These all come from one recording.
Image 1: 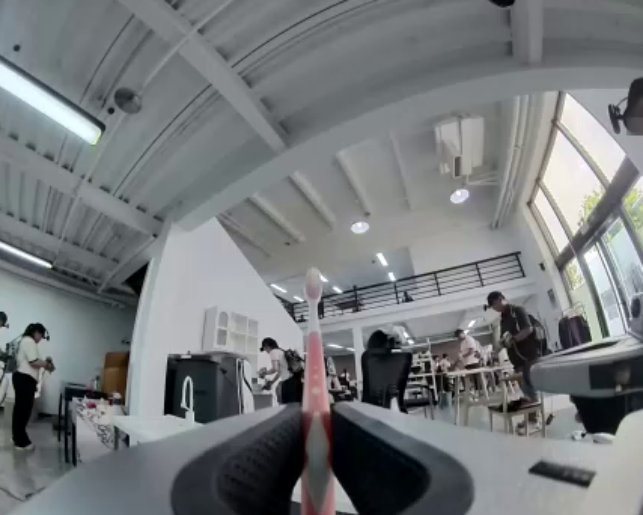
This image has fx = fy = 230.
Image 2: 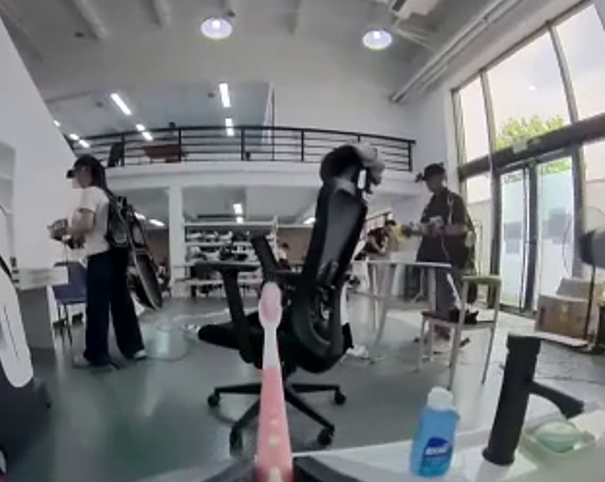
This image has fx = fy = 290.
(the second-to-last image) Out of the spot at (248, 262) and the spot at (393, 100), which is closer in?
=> spot at (393, 100)
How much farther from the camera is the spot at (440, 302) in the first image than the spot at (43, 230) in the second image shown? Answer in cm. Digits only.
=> 370
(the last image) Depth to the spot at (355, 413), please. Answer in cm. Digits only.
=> 123
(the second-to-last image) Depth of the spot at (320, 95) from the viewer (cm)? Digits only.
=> 149
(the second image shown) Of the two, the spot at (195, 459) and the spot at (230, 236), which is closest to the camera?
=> spot at (195, 459)
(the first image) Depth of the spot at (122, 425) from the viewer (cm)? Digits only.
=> 89
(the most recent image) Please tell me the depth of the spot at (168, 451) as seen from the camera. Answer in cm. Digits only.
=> 84
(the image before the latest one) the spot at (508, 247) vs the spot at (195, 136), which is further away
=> spot at (508, 247)
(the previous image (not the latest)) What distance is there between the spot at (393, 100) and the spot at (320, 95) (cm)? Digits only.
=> 51
